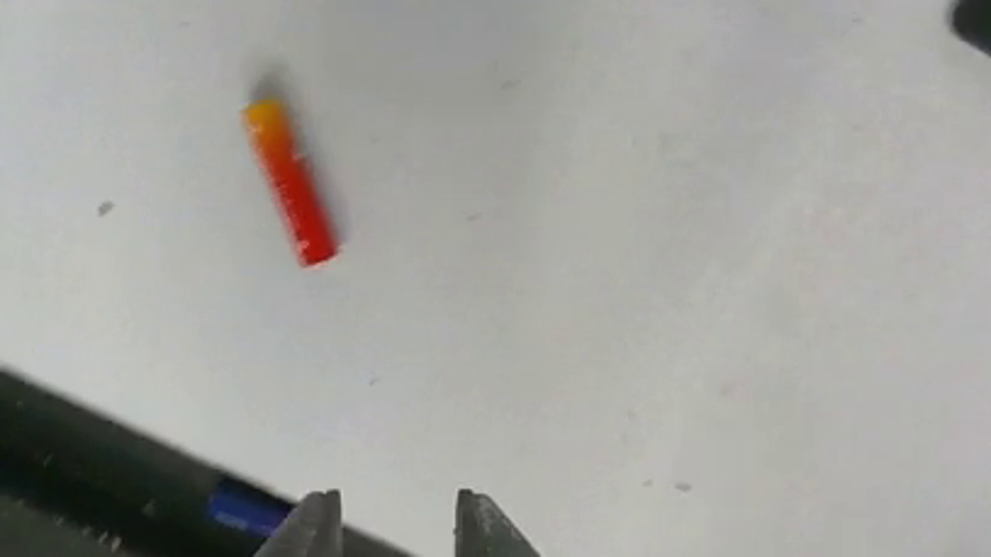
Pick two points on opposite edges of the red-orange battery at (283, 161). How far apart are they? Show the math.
Real size ≈ 4.3 cm
Edge pixels: (259, 100), (322, 261)
Apparent size = √((322 − 259)² + (261 − 100)²) = 173 px
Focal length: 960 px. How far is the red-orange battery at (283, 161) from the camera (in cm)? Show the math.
Distance from the camera = focal length × real size / apparent size = 960 × 4.3 / 173 = 23.9 cm
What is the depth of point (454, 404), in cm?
26.4
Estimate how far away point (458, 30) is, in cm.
22.8
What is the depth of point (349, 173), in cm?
24.7
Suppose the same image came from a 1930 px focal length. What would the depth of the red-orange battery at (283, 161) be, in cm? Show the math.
Distance from the camera = focal length × real size / apparent size = 1930 × 4.3 / 173 = 48.0 cm
